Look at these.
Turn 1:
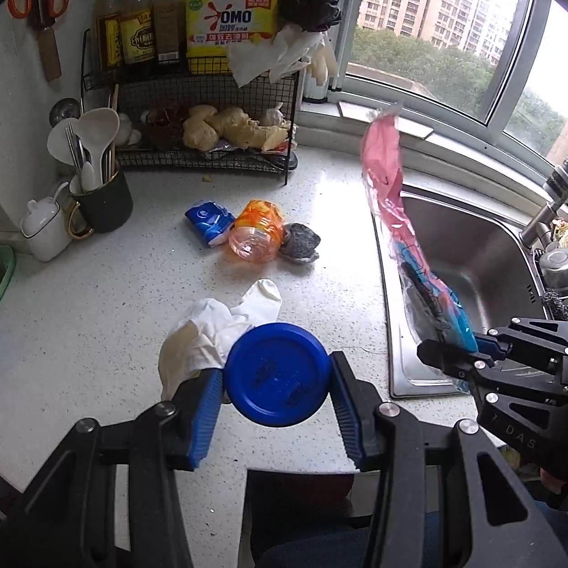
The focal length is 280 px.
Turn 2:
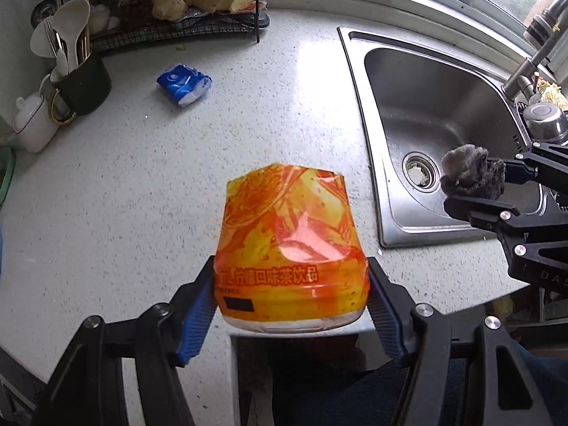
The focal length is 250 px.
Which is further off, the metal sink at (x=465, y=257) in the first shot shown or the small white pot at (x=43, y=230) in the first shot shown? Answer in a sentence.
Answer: The metal sink is further.
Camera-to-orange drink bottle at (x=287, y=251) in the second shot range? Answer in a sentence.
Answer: Its depth is about 89 millimeters.
